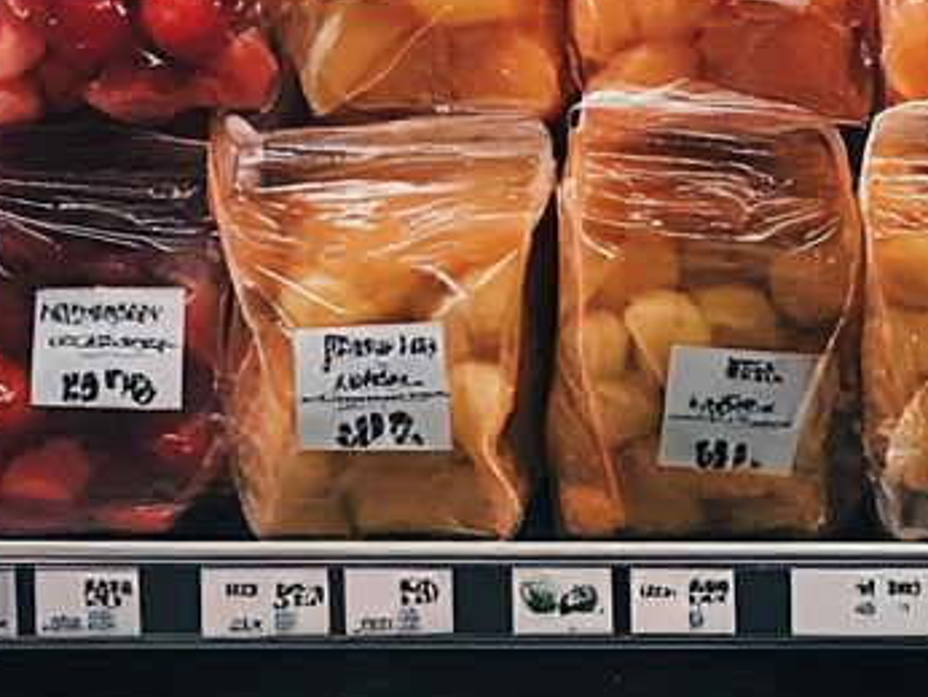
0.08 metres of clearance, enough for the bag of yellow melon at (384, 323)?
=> no
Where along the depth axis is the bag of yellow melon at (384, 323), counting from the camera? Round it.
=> 1.5 metres
